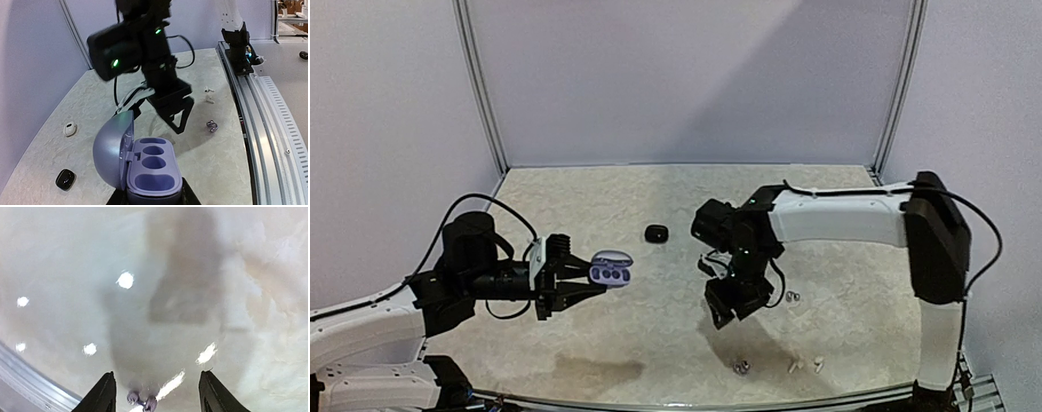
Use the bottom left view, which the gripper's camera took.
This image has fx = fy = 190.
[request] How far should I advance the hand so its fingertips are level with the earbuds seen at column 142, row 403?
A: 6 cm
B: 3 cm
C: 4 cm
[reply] C
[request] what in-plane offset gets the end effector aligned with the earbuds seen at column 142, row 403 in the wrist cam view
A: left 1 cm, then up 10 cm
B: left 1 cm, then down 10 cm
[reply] B
